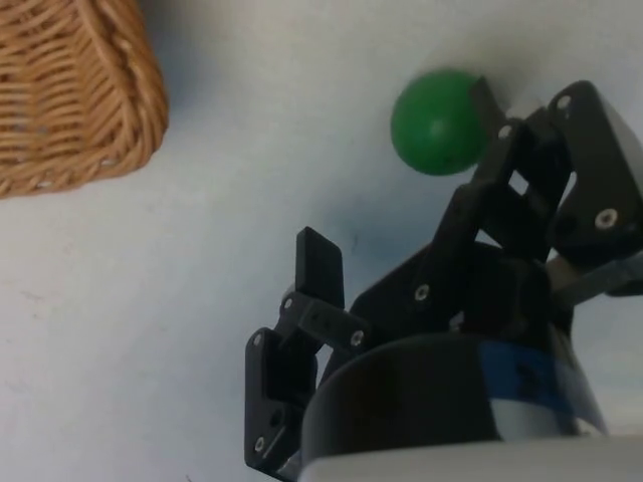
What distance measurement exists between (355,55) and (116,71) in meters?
0.108

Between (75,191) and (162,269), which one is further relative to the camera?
(162,269)

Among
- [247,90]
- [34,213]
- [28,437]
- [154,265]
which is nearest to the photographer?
[247,90]

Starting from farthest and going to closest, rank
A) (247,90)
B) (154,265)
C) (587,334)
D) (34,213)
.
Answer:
(587,334)
(154,265)
(34,213)
(247,90)

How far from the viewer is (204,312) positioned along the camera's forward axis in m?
0.372

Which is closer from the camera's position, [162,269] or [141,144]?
[141,144]

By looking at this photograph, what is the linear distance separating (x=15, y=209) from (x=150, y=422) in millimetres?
209

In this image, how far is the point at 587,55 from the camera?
263 millimetres

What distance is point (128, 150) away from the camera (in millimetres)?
213

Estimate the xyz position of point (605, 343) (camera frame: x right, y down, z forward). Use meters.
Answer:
(0.186, 0.061, 0.408)

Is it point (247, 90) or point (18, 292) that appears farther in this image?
point (18, 292)

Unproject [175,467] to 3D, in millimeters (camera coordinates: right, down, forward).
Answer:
(-122, 177, 505)

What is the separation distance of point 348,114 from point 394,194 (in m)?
0.053

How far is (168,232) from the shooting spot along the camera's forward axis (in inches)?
12.81

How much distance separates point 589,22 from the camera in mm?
253

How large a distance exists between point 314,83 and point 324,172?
0.048m

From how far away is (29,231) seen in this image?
32.1 cm

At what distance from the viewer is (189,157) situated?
29.2cm

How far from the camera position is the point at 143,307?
36.7 centimetres

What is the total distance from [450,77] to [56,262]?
23.0 cm

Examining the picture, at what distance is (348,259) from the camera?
1.132 feet

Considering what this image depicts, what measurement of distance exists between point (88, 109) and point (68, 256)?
0.135 m

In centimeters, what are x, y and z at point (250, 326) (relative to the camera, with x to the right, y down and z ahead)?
(-4.6, 4.7, 38.4)
